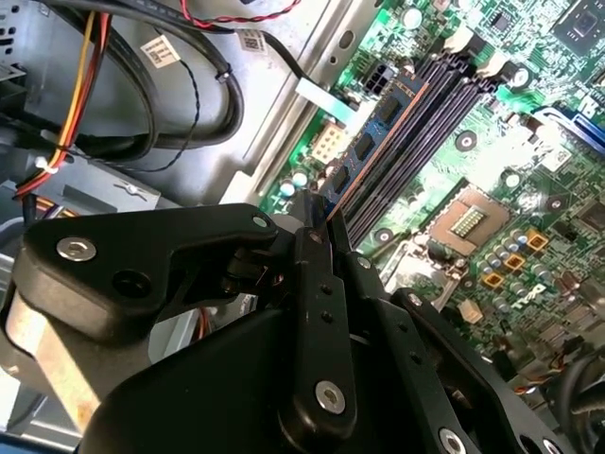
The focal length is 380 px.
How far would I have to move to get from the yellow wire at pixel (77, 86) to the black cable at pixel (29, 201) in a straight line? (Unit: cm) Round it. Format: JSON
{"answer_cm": 7}

